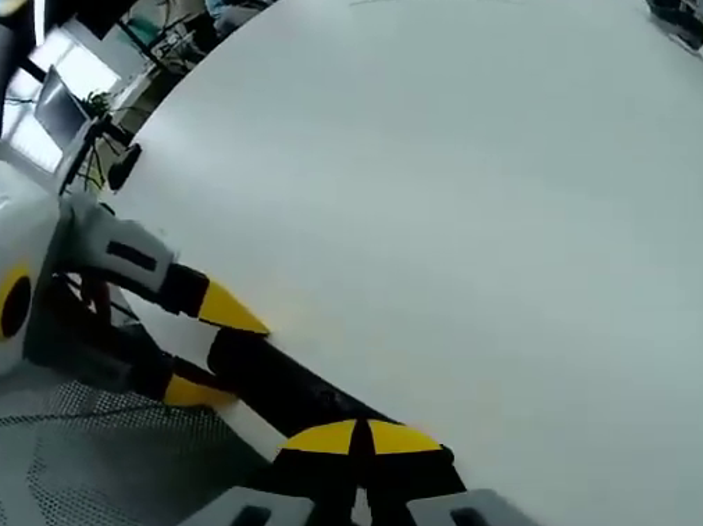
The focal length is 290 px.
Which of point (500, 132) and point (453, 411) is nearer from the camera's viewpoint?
point (453, 411)

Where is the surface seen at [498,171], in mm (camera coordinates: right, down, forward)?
(90, -59, 161)

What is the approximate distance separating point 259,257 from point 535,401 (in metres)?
0.19

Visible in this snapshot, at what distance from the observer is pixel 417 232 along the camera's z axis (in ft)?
0.54

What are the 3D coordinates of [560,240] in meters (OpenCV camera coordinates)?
(0.115, -0.015, 0.132)

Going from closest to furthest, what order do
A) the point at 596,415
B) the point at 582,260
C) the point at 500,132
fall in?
the point at 596,415 → the point at 582,260 → the point at 500,132

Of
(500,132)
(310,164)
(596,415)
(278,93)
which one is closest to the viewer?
(596,415)

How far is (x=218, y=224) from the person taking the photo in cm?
23.5

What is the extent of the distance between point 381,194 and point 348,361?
0.340 ft

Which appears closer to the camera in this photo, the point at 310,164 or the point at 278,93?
the point at 310,164

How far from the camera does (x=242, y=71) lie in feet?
1.22

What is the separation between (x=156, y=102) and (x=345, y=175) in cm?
238.2

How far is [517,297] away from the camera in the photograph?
13.0 cm

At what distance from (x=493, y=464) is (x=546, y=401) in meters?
0.04

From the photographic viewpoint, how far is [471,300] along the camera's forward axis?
0.455ft

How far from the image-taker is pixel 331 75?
0.876ft

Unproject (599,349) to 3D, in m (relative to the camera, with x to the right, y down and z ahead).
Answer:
(0.123, 0.040, 0.102)

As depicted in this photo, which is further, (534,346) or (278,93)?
(278,93)

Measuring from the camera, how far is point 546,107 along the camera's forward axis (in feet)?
0.54

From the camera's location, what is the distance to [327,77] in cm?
26.8

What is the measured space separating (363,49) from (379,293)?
0.29 meters

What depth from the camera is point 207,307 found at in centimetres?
11.3

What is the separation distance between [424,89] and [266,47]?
355 millimetres
